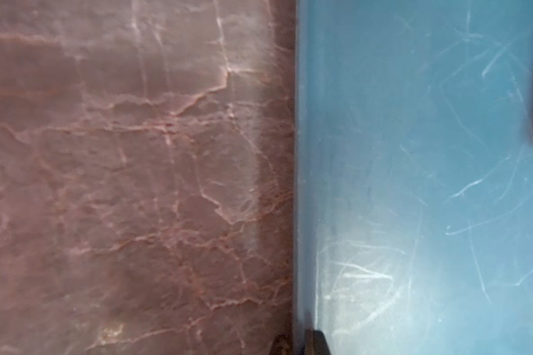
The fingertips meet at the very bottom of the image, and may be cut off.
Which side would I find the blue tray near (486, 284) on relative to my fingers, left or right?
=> Confirmed: right.
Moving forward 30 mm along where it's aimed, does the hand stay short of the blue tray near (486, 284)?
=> Nope
